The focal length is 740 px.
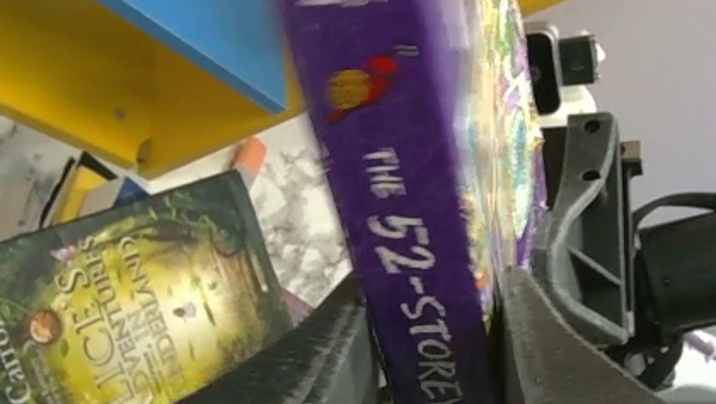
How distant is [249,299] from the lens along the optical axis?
1.663ft

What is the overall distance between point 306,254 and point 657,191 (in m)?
0.38

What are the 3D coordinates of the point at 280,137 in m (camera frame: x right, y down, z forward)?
(-0.078, -0.068, 0.798)

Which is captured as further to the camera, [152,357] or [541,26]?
[152,357]

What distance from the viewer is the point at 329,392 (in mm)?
89

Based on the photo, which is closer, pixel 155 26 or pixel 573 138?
pixel 573 138

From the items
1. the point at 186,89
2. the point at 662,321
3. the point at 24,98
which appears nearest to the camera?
the point at 662,321

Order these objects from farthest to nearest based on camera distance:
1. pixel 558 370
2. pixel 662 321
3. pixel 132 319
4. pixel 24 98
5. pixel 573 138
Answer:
pixel 24 98 → pixel 132 319 → pixel 662 321 → pixel 573 138 → pixel 558 370

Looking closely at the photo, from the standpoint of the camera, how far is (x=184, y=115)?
0.60 metres

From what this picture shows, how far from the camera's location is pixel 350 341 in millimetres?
105

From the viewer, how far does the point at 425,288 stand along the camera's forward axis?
115mm

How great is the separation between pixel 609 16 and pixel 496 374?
67.9 centimetres

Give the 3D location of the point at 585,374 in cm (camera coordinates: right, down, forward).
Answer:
(2.8, 2.1, 8.7)

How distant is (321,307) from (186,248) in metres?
0.36

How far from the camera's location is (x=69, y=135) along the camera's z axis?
0.55 metres

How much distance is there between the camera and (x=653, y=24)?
70.7cm

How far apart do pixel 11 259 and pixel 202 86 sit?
25.5cm

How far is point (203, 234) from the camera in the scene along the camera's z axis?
485 millimetres

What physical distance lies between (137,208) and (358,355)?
360 millimetres

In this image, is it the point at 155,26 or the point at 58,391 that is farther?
the point at 155,26

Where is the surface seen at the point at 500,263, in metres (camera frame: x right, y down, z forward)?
(0.026, 0.011, 0.131)

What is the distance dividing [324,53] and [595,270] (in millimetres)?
216

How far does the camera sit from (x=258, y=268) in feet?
1.71
